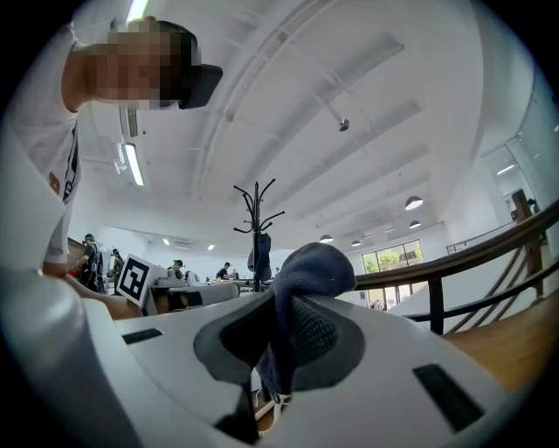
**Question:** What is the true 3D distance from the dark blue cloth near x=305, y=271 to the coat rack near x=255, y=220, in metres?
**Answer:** Roughly 0.87m.

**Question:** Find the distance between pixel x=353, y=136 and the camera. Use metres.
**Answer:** Roughly 2.73m.

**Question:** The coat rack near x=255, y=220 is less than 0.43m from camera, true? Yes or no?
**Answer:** No.

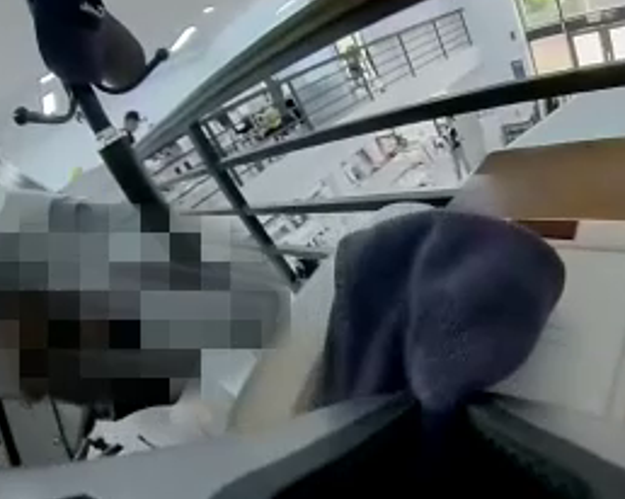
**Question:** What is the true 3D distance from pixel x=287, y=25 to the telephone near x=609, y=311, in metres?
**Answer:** Roughly 0.67m.

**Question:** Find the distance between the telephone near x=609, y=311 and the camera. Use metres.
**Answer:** Roughly 0.11m.

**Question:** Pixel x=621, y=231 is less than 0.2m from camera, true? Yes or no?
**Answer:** Yes.

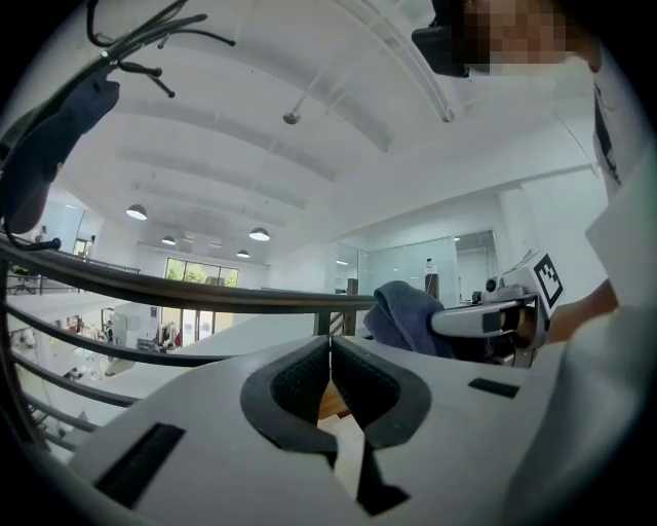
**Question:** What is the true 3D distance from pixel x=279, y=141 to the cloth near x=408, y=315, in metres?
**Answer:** Roughly 3.91m.

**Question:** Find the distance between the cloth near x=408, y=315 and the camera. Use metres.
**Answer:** Roughly 0.16m.

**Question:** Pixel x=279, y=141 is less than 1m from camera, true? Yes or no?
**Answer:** No.

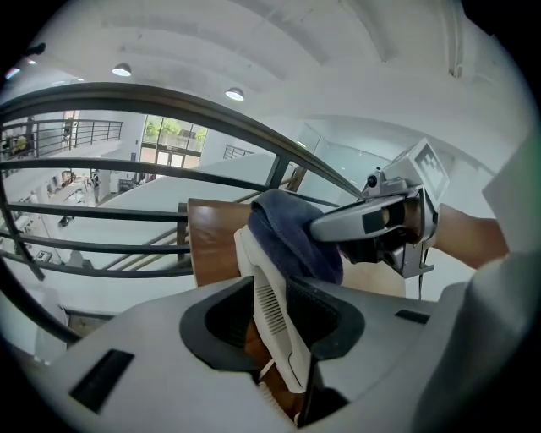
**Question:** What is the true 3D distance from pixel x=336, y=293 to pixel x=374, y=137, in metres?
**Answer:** Roughly 4.54m.

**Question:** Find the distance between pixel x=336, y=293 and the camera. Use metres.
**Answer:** Roughly 0.06m.

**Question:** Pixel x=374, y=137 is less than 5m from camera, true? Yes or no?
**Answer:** Yes.

